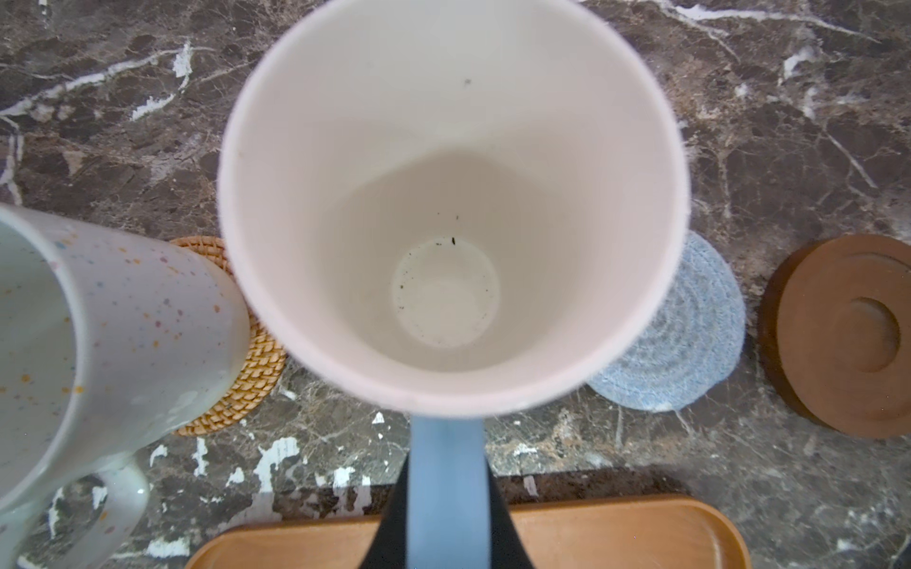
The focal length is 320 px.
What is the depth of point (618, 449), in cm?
18.6
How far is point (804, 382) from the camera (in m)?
0.18
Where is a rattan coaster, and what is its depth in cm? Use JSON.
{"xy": [264, 364], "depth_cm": 18.0}
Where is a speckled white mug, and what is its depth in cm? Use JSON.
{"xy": [125, 323], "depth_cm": 10.1}
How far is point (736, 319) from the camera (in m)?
0.18
